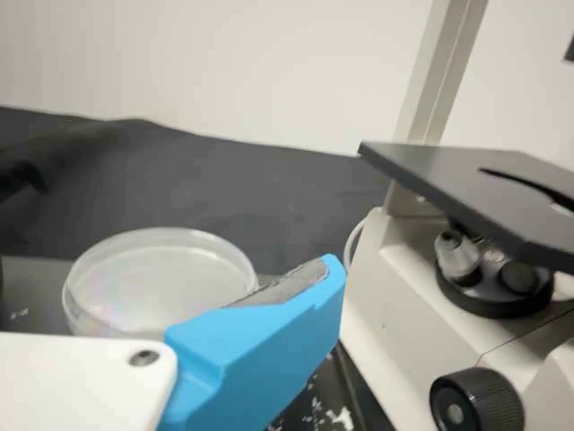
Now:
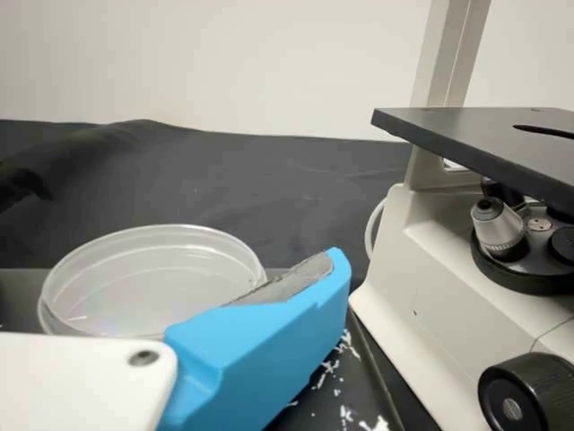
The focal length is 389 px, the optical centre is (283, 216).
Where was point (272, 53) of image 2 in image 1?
[270, 67]
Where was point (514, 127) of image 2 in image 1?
[479, 169]
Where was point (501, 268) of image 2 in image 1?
[458, 292]
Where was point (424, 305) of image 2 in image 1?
[391, 319]
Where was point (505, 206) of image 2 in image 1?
[464, 239]
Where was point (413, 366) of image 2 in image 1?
[378, 374]
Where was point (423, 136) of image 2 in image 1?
[401, 173]
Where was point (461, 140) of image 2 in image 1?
[433, 181]
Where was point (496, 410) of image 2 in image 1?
[443, 414]
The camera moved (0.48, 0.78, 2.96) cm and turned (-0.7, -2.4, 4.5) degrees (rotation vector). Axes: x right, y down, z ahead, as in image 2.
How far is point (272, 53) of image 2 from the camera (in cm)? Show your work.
Match in image 1: (270, 67)
Lens distortion: small
With the camera's turn undone = (270, 67) rotated by (0.7, 2.4, -4.5) degrees = (274, 63)
Shift in y = 63 − 53 = 10 px
Pixels from centre = 63 − 216 = -153 px
Depth = (focal length × move down − pixels from centre × move ahead) / shift = (389 × 0.78 − (-153) × 2.96) / 10 = (303.42 − (-452.88)) / 10 = 756.3 / 10 = 75.6 cm
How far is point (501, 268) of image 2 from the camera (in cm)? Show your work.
Match in image 1: (458, 292)
Lens distortion: small
With the camera's turn undone = (458, 292) rotated by (0.7, 2.4, -4.5) degrees = (483, 274)
Shift in x = 483 − 501 = -18 px
Pixels from centre = 483 − 283 = 200 px
Depth = (focal length × move right − pixels from centre × move ahead) / shift = (389 × 0.48 − 200 × 2.96) / (-18) = (186.72 − 592) / (-18) = -405.28 / (-18) = 22.5 cm
